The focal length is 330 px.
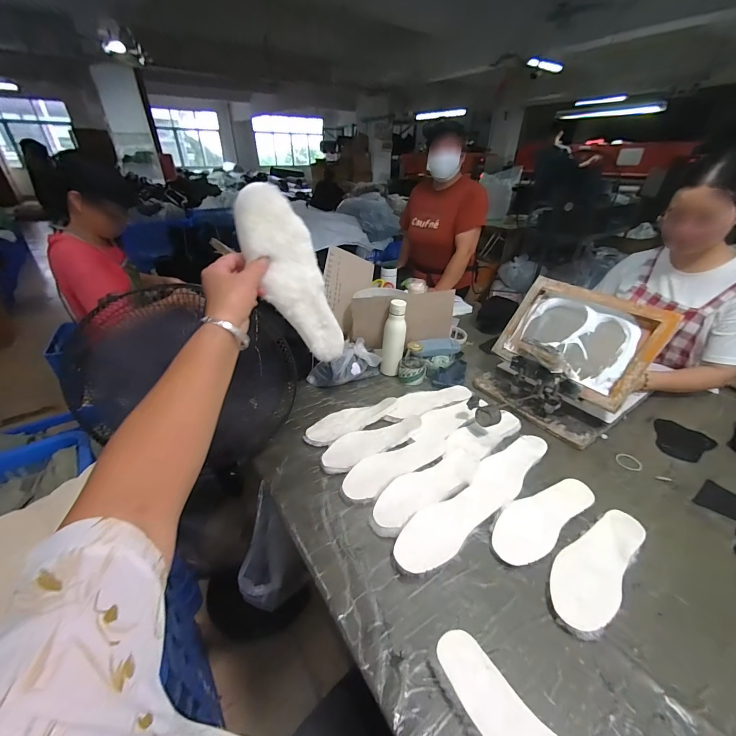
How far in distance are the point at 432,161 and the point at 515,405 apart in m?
1.164

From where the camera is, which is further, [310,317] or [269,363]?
[269,363]

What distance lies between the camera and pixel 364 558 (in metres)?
0.571

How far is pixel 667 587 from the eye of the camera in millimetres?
525

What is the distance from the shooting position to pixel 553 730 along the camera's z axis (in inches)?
15.79

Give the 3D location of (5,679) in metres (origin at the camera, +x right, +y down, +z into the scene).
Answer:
(-0.189, 0.162, 0.173)

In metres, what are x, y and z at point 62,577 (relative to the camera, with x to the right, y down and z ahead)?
(-0.204, 0.140, 0.222)

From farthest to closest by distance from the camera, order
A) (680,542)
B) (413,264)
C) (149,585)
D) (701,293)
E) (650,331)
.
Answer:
(413,264) → (701,293) → (650,331) → (680,542) → (149,585)

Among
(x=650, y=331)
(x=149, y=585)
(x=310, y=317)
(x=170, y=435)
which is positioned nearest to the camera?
(x=149, y=585)

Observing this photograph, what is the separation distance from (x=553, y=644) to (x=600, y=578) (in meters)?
0.138

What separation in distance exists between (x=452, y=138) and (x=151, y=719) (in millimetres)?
1758

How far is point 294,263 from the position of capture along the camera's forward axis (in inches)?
18.89

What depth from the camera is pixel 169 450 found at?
0.332 meters

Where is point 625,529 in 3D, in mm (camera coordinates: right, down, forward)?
(465, 292, 601)

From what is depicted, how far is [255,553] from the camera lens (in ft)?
2.195

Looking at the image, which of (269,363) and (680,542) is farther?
(269,363)

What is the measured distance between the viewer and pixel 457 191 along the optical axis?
1.552 meters

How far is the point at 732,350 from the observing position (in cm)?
93.5

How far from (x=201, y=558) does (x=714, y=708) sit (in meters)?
1.194

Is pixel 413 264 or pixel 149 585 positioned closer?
pixel 149 585

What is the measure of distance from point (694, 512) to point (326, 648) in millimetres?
1010

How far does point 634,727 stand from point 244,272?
73.3 centimetres

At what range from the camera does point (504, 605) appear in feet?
1.678
